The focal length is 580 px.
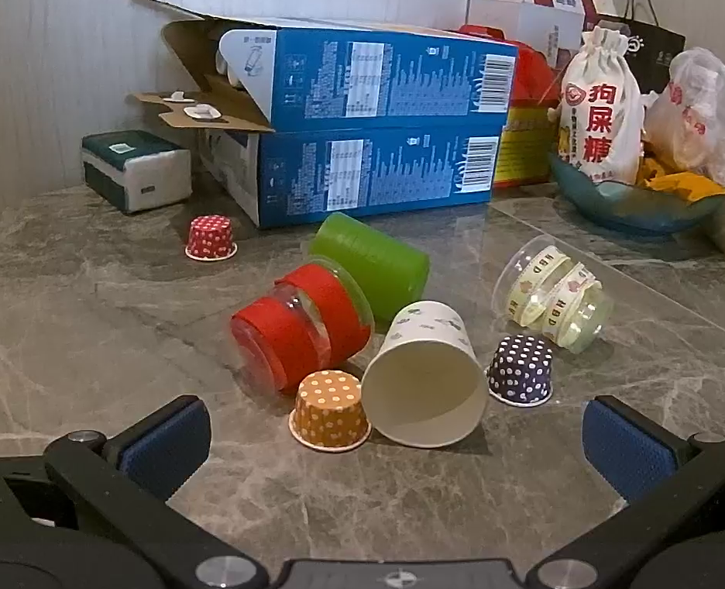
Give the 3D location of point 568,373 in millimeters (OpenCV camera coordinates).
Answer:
(154, 60, 415)

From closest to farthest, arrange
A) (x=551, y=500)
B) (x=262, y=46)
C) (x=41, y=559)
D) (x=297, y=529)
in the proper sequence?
(x=41, y=559) < (x=297, y=529) < (x=551, y=500) < (x=262, y=46)

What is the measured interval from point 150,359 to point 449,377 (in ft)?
0.70

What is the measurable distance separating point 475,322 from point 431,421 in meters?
0.16

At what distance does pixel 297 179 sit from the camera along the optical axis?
0.59 m

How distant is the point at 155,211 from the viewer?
2.087ft

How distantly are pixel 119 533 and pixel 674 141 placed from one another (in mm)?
745

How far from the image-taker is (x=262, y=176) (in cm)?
57.2

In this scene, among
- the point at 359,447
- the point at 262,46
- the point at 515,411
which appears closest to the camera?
the point at 359,447

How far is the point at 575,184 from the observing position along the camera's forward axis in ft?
2.16

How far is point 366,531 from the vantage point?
11.09 inches

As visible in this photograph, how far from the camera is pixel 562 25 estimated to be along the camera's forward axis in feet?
2.83

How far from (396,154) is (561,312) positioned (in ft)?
0.98

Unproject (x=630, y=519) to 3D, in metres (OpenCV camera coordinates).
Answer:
(0.036, 0.031, 0.069)

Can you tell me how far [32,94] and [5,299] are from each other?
1.092 ft

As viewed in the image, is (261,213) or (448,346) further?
(261,213)

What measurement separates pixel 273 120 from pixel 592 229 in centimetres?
41.0

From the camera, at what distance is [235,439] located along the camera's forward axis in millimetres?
333

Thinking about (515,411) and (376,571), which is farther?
(515,411)

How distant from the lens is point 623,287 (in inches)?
21.58

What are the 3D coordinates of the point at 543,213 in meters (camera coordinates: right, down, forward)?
(0.234, -0.104, 0.721)

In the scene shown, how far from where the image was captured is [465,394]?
0.32 metres
